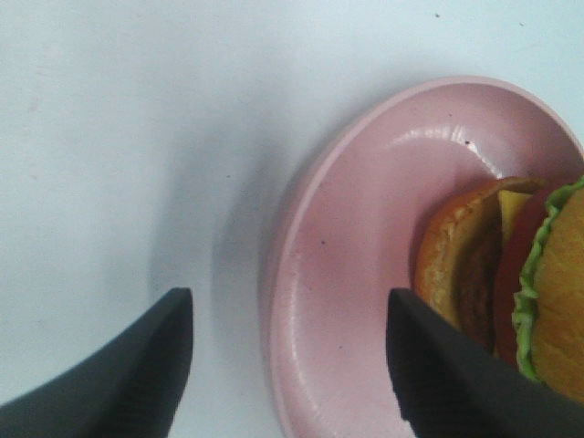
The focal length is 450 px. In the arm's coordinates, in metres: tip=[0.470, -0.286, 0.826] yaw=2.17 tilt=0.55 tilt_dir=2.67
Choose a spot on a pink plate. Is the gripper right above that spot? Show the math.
Pink plate: at (319, 275)
Spot straight below the gripper: (210, 267)
Gap right in the image ≈ 0.046 m
Gap up in the image ≈ -0.007 m
Image right, in the arm's axes = (cos(yaw), sin(yaw)) = (cos(2.17), sin(2.17)) = (-0.564, 0.826)
Image up, in the arm's axes = (-sin(yaw), cos(yaw)) = (-0.826, -0.564)
Move = gap right * image right + gap up * image up = 0.046 * (-0.564, 0.826) + (-0.007) * (-0.826, -0.564) = (-0.020, 0.042) m
New position = tip + move = (0.470, -0.286) + (-0.020, 0.042) = (0.450, -0.244) m
Length of the move = sqrt((-0.020)^2 + 0.042^2) = 0.047 m
Lined up (within 0.02 m)? 0.047 >= 0.02, so no
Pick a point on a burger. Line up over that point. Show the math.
Burger: at (534, 275)
Spot straight below the gripper: (210, 267)
Gap right in the image ≈ 0.102 m
Gap up in the image ≈ 0.000 m
Image right, in the arm's axes = (cos(yaw), sin(yaw)) = (cos(2.17), sin(2.17)) = (-0.564, 0.826)
Image up, in the arm's axes = (-sin(yaw), cos(yaw)) = (-0.826, -0.564)
Move = gap right * image right + gap up * image up = 0.102 * (-0.564, 0.826) + 0.000 * (-0.826, -0.564) = (-0.058, 0.084) m
New position = tip + move = (0.470, -0.286) + (-0.058, 0.084) = (0.412, -0.202) m
Length of the move = sqrt((-0.058)^2 + 0.084^2) = 0.102 m
Lined up to begin with (within 0.02 m)? 0.102 >= 0.02, so no
